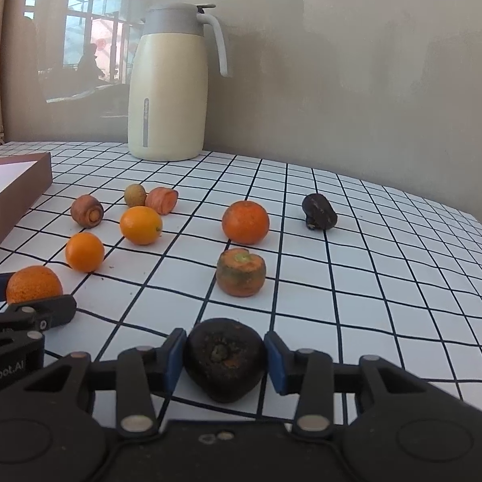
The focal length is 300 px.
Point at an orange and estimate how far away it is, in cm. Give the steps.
Location: (140, 223)
Edges: (130, 240), (151, 208)
Size in pixels = sqrt((151 - 130)^2 + (240 - 208)^2) = 38 px
Real size: about 3.2 cm
Depth = focal length * real size / size in pixels = 300 * 3.2 / 38 = 25.3 cm
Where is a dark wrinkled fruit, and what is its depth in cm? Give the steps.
Location: (225, 357)
Edges: (195, 326), (254, 386)
Size in pixels = sqrt((254 - 195)^2 + (386 - 326)^2) = 84 px
Real size: about 3.8 cm
Depth = focal length * real size / size in pixels = 300 * 3.8 / 84 = 13.6 cm
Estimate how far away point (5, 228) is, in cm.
24.0
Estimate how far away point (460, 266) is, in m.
0.289
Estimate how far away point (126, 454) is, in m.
0.046
